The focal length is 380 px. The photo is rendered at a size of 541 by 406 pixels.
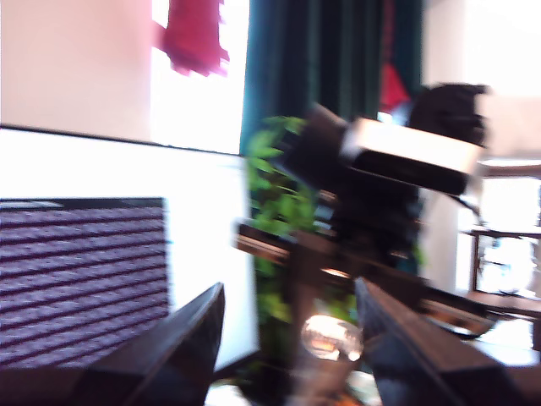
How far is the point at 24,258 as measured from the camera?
1.171 ft

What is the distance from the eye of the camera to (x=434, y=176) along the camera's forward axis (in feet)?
0.729

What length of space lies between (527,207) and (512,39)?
3.719ft

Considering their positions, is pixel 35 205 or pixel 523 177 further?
pixel 523 177

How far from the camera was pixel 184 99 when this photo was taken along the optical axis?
0.700m

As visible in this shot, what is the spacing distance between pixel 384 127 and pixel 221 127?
0.601m

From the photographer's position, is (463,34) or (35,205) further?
(463,34)

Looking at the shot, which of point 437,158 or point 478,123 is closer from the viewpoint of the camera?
point 437,158

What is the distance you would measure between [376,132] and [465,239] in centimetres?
299.1

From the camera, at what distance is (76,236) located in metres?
0.397

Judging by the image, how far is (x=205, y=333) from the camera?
108 mm

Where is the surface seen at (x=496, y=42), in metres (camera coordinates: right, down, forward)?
(1.448, -1.130, 2.574)

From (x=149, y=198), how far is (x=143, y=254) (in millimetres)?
68

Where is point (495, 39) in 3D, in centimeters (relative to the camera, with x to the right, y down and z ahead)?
(144.3, -115.3, 257.6)

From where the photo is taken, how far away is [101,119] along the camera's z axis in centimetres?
56.4

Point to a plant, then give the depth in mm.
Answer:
[275, 194], 792 mm

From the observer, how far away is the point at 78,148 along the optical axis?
407mm

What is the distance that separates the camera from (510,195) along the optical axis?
2.710m
